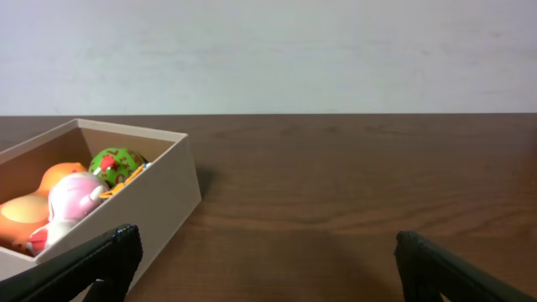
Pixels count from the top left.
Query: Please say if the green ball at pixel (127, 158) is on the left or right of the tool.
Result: left
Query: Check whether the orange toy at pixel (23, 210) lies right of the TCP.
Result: no
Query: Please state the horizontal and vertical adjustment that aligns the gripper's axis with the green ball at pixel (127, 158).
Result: left: 172 millimeters / down: 77 millimeters
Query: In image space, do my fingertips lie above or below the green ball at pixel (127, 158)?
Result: below
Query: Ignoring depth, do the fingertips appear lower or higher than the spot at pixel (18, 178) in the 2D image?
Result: lower
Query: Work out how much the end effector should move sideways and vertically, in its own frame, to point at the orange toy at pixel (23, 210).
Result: left: 248 millimeters / down: 100 millimeters
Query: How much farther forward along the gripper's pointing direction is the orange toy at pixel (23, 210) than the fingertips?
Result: 150 millimeters
